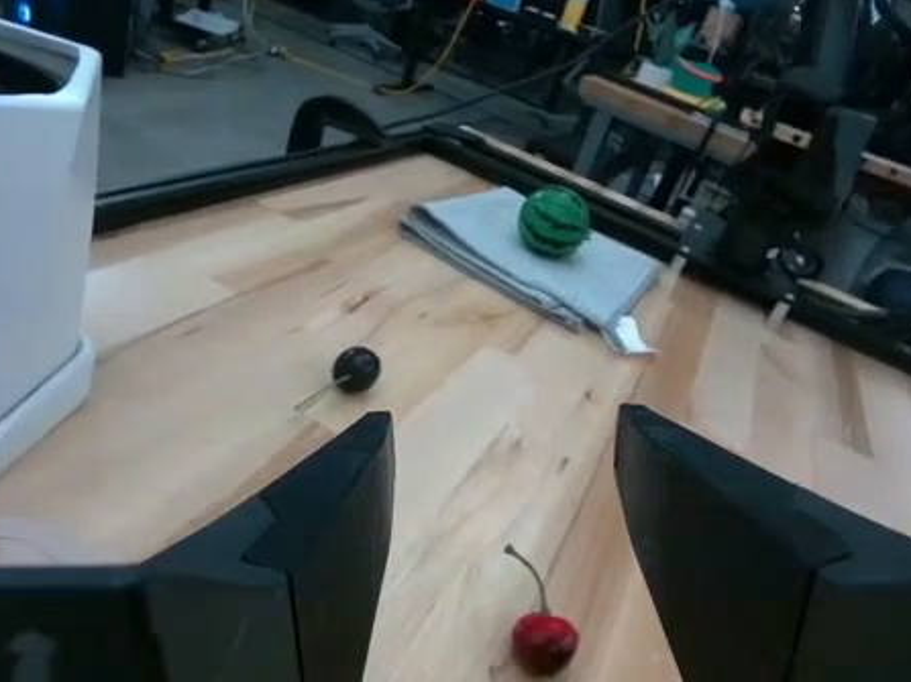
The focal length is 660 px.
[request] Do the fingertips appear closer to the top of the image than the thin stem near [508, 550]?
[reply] Yes.
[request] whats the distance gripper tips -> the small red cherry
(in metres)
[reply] It's 0.163 meters.
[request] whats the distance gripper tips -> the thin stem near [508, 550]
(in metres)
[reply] It's 0.191 meters.
